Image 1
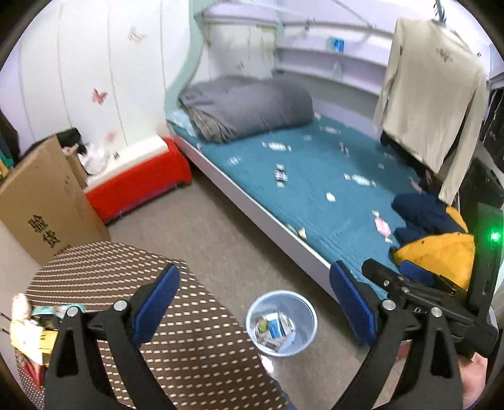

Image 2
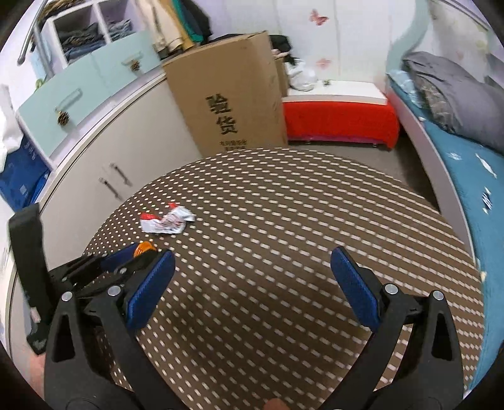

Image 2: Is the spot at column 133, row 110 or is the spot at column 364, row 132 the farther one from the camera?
The spot at column 364, row 132, it's more distant.

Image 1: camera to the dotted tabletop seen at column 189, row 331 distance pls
19.2cm or so.

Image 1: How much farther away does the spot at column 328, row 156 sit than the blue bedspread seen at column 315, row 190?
Depth difference is 21.4cm.

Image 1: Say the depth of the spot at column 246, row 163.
Approximately 94.8cm.

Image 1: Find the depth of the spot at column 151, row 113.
122.6cm.

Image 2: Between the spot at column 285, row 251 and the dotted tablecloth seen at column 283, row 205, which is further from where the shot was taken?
The dotted tablecloth seen at column 283, row 205 is deeper.

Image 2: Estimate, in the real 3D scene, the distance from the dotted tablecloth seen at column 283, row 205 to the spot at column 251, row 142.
About 80.7cm, straight-line.

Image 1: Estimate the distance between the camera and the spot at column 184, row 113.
Roughly 125.2cm.

